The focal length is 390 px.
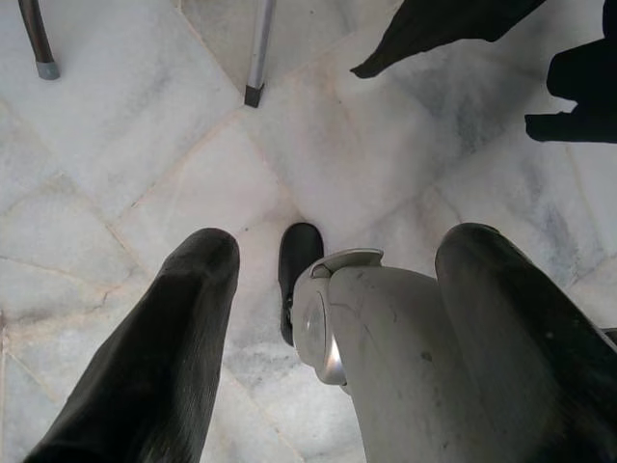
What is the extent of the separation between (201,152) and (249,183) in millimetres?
87

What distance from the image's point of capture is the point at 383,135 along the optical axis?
0.635 metres

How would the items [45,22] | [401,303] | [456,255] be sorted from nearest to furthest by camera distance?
1. [456,255]
2. [401,303]
3. [45,22]

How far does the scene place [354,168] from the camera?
0.634 meters

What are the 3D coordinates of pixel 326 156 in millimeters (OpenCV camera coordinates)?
(23, -116, 628)

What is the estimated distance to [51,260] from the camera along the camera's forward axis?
60.7 centimetres

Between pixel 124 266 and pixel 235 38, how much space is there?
396 millimetres

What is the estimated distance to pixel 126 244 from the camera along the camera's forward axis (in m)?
0.614

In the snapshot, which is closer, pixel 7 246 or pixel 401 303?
pixel 401 303

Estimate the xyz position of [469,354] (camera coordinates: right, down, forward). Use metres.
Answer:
(0.034, 0.027, 0.085)

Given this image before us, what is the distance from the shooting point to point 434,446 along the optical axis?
0.347 feet

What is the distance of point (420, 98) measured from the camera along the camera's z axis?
0.636m

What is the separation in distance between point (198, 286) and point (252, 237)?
0.562 meters

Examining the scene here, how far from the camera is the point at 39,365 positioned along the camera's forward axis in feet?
2.029

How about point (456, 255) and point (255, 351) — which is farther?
point (255, 351)

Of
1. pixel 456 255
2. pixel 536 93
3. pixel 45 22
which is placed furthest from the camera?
pixel 536 93

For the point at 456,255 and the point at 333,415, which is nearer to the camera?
the point at 456,255

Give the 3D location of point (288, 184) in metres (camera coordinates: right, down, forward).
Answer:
(-0.037, -0.071, 0.626)

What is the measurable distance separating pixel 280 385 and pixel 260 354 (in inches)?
2.42

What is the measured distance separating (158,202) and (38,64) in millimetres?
253

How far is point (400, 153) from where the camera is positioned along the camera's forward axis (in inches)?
25.17

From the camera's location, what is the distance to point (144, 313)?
2.53 inches

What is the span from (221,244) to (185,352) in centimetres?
3.7
